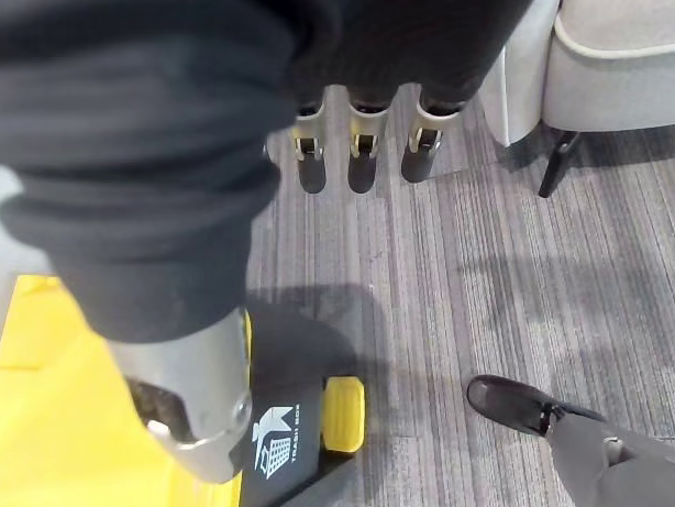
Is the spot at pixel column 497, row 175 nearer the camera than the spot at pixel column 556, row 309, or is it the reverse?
The spot at pixel column 556, row 309
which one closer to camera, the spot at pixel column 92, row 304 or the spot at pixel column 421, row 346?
The spot at pixel column 92, row 304
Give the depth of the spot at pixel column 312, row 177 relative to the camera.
Around 16.7 cm
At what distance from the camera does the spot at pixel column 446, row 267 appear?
Around 64.8 cm
